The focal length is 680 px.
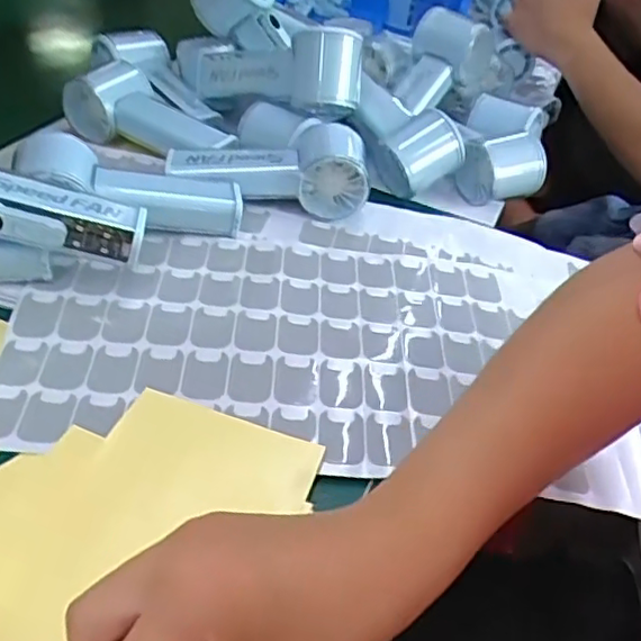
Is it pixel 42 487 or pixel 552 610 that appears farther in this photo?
pixel 552 610

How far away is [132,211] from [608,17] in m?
0.580

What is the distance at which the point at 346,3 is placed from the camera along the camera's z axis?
1.079m

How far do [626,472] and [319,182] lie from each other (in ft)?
0.953

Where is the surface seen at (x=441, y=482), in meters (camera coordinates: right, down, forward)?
(0.050, 0.068, 0.284)

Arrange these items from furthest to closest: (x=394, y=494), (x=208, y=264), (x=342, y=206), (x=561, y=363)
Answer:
(x=342, y=206), (x=208, y=264), (x=561, y=363), (x=394, y=494)

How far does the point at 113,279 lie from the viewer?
44.5 cm

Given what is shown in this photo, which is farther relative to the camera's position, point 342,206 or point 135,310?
point 342,206

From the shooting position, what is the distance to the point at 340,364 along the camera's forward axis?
1.339 feet

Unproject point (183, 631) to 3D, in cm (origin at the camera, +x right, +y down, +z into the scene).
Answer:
(-4.3, 9.7, 21.3)

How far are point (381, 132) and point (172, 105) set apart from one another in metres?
0.191

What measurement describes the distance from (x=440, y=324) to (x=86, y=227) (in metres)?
0.232

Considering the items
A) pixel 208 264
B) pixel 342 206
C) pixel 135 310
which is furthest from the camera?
pixel 342 206

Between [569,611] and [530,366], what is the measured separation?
0.221m

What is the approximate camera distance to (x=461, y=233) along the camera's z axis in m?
0.542

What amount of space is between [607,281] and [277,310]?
0.644ft

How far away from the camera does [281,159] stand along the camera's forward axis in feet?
1.742

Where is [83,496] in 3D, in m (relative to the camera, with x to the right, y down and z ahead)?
(-0.115, 0.085, 0.332)

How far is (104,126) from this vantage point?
593mm

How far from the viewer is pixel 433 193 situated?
0.588m

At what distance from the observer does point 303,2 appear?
1.011 meters

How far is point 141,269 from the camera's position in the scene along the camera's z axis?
0.457 metres

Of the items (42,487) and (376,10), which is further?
(376,10)
